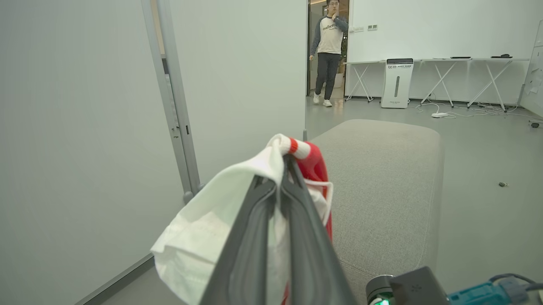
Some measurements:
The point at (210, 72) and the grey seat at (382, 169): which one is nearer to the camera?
The grey seat at (382, 169) is nearer the lens.
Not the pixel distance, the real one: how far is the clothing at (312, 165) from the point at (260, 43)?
roughly 106.2 centimetres
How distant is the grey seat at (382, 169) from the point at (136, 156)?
Looks like 78.2 centimetres.
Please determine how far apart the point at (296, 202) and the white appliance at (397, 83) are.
approx 355.5 centimetres
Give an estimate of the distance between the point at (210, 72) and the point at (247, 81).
About 21.5 centimetres, straight-line.
